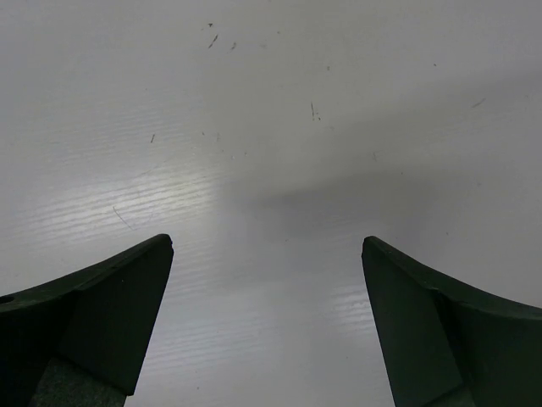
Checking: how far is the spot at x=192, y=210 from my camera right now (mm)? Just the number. 241
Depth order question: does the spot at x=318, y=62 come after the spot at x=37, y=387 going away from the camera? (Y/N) Y
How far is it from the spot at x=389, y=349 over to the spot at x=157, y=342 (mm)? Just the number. 194
